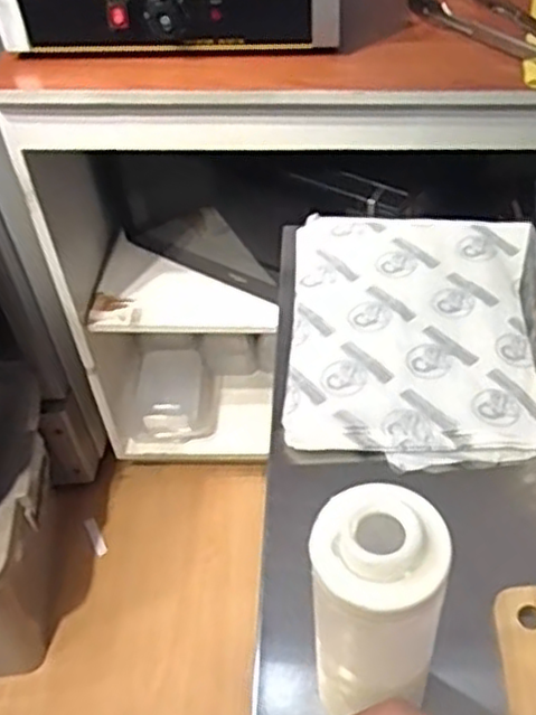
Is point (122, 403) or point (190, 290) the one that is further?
point (122, 403)

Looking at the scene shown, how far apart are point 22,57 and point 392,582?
2.929ft

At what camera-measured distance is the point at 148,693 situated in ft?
4.671

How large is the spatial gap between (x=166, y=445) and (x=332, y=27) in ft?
3.041

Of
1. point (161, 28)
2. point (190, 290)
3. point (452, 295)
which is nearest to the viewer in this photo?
point (452, 295)

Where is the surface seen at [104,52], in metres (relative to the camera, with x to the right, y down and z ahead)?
(-0.207, -0.391, 1.024)

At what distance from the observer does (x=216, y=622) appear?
1465 millimetres

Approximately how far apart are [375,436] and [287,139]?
1.739 ft

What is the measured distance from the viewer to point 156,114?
3.343 feet

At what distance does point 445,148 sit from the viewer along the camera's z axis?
1.082 meters

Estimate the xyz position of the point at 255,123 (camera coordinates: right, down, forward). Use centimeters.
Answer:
(-1.5, -30.8, 103.6)

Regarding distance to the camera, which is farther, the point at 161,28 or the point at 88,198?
the point at 88,198

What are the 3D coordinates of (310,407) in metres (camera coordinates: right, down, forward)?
(0.039, 0.045, 0.712)

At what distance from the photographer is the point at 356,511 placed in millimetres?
398

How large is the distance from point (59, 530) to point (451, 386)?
1.166 m

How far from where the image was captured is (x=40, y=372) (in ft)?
4.931

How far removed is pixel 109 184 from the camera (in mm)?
1257

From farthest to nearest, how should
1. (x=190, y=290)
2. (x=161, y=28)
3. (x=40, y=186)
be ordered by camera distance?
1. (x=190, y=290)
2. (x=40, y=186)
3. (x=161, y=28)

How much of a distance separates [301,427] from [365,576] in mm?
313

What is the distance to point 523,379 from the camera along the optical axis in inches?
27.99

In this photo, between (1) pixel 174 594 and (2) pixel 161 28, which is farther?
(1) pixel 174 594

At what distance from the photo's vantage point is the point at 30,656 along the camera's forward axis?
4.846 ft

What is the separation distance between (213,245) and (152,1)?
52.9cm
